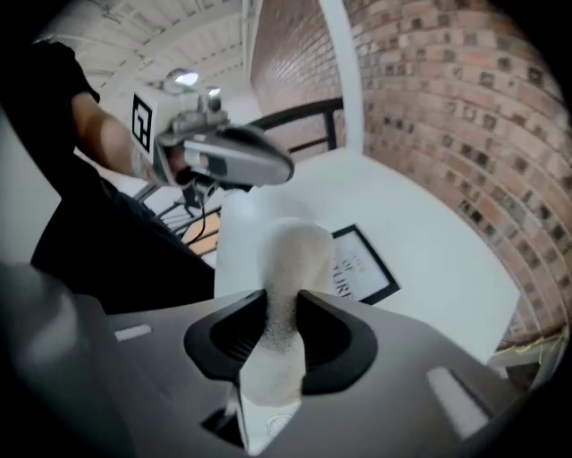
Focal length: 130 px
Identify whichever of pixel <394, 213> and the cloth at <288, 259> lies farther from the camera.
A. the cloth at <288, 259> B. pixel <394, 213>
B
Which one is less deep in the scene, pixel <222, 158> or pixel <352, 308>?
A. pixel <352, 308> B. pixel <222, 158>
A
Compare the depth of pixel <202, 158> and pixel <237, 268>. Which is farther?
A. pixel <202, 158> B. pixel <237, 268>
B
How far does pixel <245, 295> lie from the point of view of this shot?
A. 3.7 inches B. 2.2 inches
A
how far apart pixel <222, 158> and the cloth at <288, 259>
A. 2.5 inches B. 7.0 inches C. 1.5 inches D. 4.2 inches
D
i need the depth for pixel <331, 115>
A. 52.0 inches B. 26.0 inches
B
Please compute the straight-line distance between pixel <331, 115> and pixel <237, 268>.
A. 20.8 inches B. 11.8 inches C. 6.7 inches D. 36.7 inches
D
